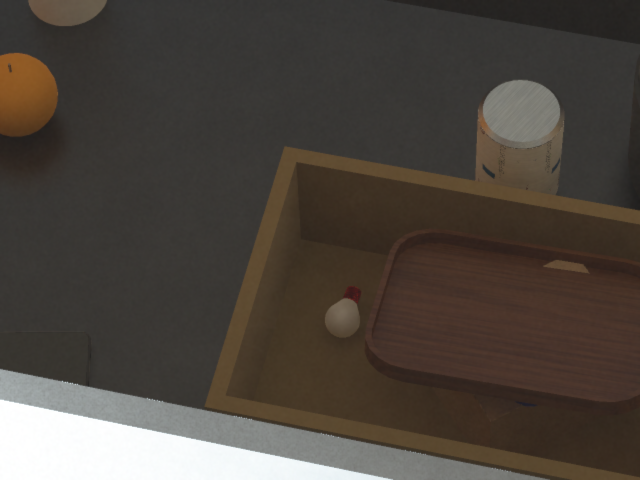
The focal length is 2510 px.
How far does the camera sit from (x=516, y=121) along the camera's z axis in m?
2.143

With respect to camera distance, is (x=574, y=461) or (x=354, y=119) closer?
(x=574, y=461)

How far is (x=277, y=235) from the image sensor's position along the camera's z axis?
2.090 meters

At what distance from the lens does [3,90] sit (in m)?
2.233

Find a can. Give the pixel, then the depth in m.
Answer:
[520, 136], 2.135 m

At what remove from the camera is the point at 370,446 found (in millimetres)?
1443

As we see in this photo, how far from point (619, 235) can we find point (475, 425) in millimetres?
201

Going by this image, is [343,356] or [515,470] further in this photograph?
[343,356]

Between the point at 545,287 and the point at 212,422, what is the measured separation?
0.662m

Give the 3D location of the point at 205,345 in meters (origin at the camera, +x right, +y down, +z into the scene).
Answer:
(-0.098, 0.091, 2.156)

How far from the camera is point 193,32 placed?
7.702 feet

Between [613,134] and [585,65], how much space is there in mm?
82

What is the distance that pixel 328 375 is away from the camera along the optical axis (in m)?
2.133

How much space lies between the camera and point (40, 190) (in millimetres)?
2252

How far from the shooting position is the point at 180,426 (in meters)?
1.454

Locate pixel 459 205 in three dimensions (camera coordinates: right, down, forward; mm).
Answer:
(117, -29, 2109)

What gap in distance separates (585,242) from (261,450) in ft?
2.373
